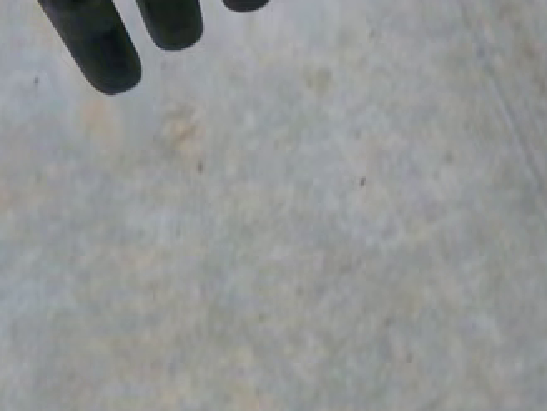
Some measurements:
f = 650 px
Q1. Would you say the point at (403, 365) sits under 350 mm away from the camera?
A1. no

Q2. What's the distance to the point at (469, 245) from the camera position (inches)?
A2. 19.0 in

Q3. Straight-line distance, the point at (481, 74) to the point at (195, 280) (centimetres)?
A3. 27.1 cm

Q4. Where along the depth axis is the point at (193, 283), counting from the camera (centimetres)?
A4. 49.6 cm

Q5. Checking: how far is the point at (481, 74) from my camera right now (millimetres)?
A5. 498 mm

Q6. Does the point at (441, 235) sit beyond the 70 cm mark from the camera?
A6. no

